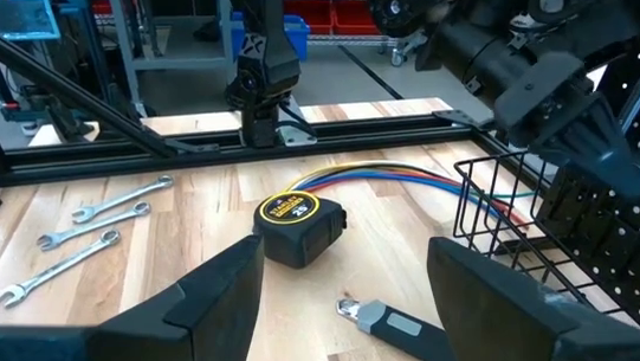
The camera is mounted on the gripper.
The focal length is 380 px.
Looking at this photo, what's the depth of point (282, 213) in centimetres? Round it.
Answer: around 39 centimeters
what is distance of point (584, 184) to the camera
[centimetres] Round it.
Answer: around 39 centimeters
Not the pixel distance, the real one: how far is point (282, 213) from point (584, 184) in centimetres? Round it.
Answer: around 31 centimeters
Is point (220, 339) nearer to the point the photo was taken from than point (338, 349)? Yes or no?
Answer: yes
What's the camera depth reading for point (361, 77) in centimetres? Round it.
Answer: around 316 centimeters
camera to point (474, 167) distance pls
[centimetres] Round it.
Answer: around 59 centimeters
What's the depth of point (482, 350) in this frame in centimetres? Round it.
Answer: around 8 centimeters
